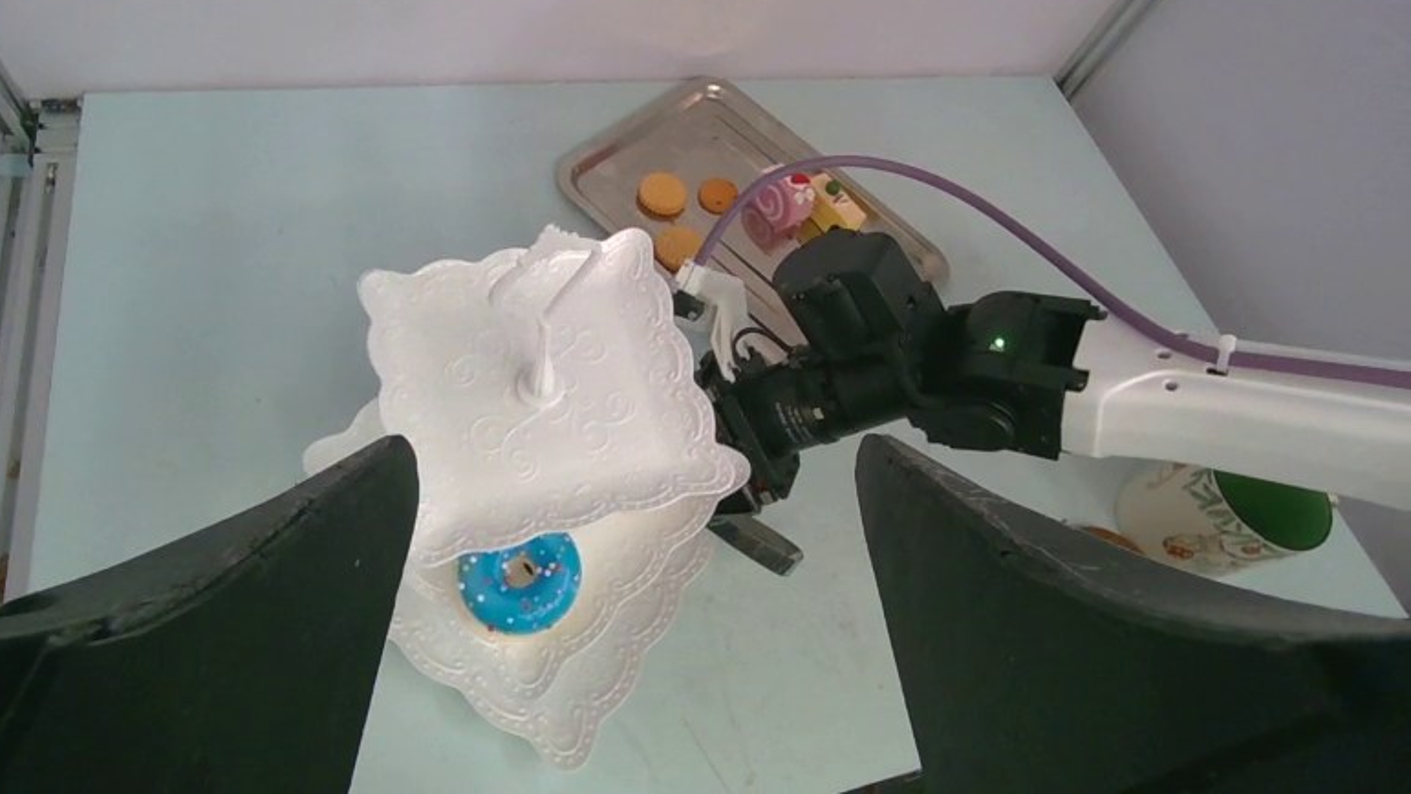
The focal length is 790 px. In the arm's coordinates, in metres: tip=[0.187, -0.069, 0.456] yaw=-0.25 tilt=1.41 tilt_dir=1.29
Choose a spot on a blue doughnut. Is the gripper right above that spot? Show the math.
Blue doughnut: at (518, 582)
Where the gripper would land: (530, 681)
Error right in the picture ~ -0.010 m
Error up in the picture ~ 0.047 m
Picture right, in the arm's axes = (cos(yaw), sin(yaw)) = (cos(-0.25), sin(-0.25)) = (0.969, -0.247)
Picture up, in the arm's axes = (-sin(yaw), cos(yaw)) = (0.247, 0.969)
Move = error right * picture right + error up * picture up = -0.010 * (0.969, -0.247) + 0.047 * (0.247, 0.969) = (0.002, 0.048) m
New position = tip + move = (0.187, -0.069) + (0.002, 0.048) = (0.189, -0.021) m
Length of the move = sqrt(0.002**2 + 0.048**2) = 0.048 m
Lined up (within 0.02 m)? 0.048 >= 0.02, so no
